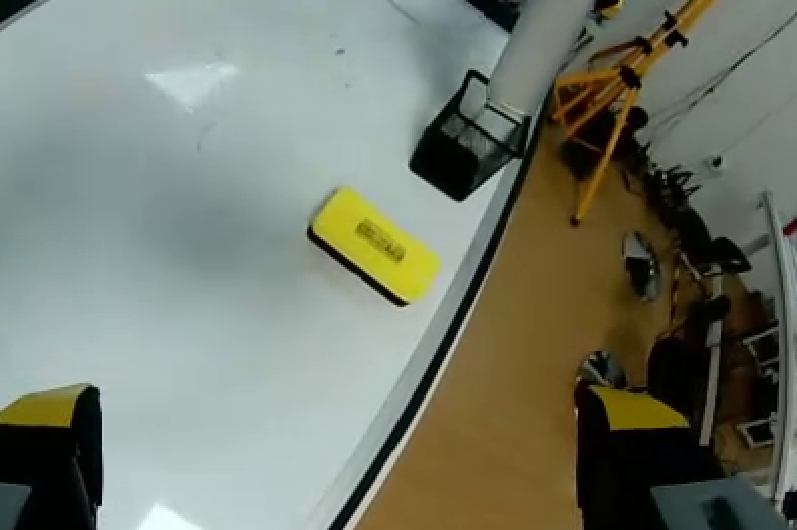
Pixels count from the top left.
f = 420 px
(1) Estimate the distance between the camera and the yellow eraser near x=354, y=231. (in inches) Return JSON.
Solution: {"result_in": 13.7}
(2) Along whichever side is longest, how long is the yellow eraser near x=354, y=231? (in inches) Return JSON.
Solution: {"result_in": 4.3}
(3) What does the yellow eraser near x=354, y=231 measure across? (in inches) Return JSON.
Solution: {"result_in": 2.1}
